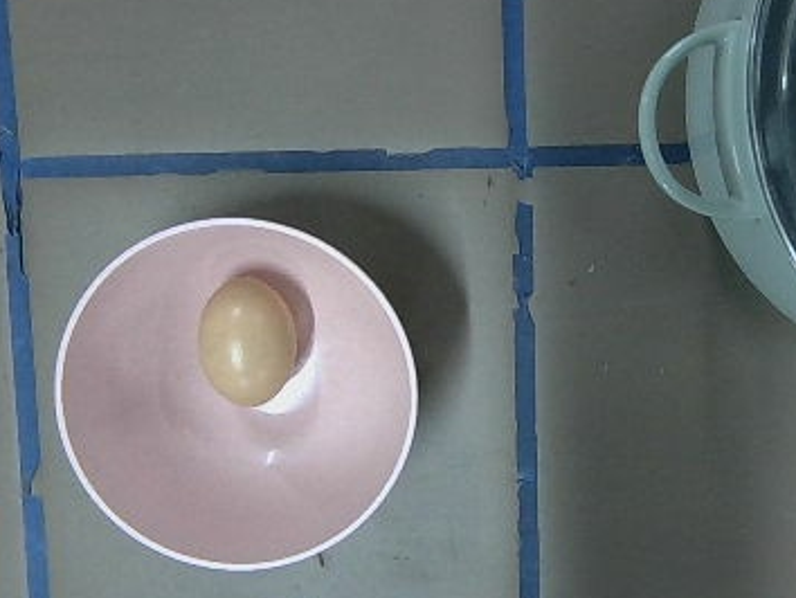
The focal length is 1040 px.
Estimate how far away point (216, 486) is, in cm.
47.0
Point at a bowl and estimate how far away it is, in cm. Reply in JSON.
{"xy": [219, 484], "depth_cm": 47.2}
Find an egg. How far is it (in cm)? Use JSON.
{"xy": [246, 331], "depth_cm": 46.0}
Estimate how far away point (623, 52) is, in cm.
48.8
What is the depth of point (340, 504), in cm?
44.3
